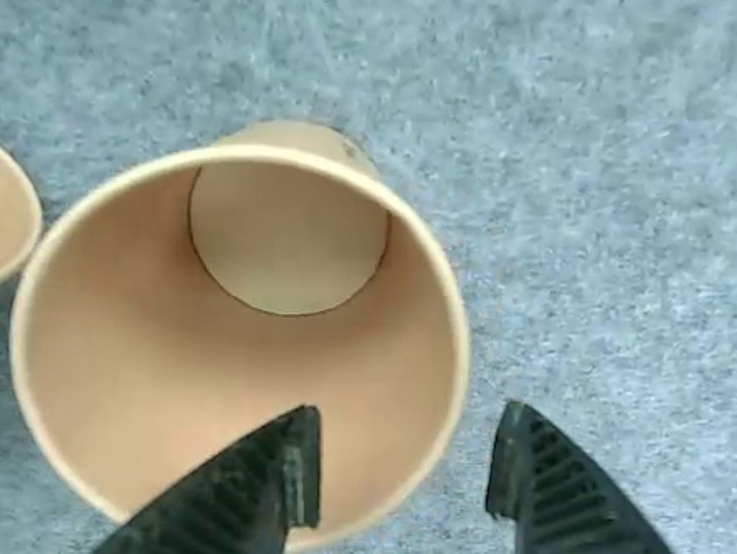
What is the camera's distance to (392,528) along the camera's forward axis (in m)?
0.240

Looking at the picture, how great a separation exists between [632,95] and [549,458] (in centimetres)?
11.9

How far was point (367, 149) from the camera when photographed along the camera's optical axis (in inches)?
7.69

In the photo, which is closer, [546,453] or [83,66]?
[546,453]

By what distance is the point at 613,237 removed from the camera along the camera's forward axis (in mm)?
209

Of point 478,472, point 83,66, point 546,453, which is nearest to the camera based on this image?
point 546,453

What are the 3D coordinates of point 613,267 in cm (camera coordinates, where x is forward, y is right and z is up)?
(21.2, 7.0, 0.3)

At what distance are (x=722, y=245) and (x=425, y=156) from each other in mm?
89

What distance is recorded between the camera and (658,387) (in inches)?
8.92

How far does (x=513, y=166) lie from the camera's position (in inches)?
7.87

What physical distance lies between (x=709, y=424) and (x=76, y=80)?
0.679ft

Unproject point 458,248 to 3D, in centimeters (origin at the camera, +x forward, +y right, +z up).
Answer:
(20.7, 2.5, 0.8)

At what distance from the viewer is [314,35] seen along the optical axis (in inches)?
7.25

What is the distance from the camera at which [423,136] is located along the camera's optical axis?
0.195m

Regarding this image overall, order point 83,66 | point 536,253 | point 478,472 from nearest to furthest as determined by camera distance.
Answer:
1. point 83,66
2. point 536,253
3. point 478,472

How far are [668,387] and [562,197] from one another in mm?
71

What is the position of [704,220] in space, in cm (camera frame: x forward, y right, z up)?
(20.8, 9.4, 1.6)

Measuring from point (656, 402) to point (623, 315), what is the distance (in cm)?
3.3

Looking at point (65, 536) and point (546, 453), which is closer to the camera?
point (546, 453)

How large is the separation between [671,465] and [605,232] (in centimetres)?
8.4

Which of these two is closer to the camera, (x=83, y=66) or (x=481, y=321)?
(x=83, y=66)

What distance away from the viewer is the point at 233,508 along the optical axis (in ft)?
0.334

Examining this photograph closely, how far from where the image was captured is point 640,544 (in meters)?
0.093
